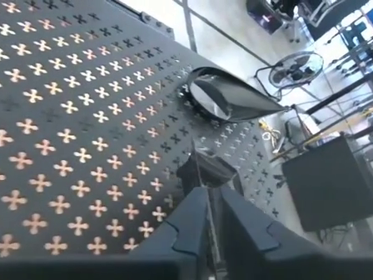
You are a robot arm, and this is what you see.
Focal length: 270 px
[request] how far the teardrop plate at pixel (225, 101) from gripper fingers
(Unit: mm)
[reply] The teardrop plate at pixel (225, 101) is located 103 mm from the end effector's fingertips.
